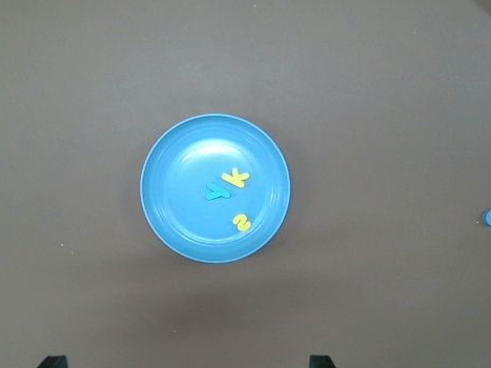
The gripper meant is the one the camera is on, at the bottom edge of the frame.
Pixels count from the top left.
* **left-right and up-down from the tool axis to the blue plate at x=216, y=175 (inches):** 0.4 to the right / 3.0 up
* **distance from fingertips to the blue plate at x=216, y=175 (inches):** 15.9
